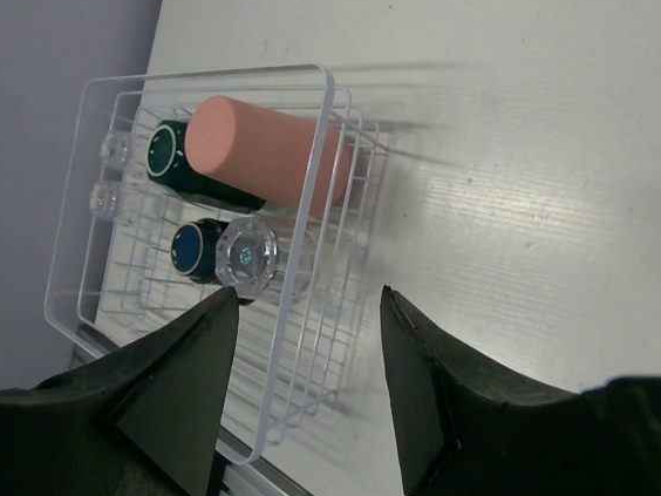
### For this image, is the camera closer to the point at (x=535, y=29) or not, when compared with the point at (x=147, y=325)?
yes

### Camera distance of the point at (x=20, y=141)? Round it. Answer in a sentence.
The point at (x=20, y=141) appears at a camera distance of 63 centimeters.

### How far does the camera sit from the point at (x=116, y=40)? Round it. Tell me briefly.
The point at (x=116, y=40) is at a depth of 70 centimeters.

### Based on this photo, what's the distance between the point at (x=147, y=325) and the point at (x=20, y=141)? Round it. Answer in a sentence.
The distance from the point at (x=147, y=325) to the point at (x=20, y=141) is 31 centimeters.

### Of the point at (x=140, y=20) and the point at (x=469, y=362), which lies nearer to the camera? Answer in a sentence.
The nearer to the camera, of the point at (x=140, y=20) and the point at (x=469, y=362), is the point at (x=469, y=362).

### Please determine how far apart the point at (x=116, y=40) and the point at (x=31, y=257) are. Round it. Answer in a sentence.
The distance from the point at (x=116, y=40) to the point at (x=31, y=257) is 36 centimeters.

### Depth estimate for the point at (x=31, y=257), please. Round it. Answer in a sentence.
The camera sees the point at (x=31, y=257) at a depth of 67 centimeters.

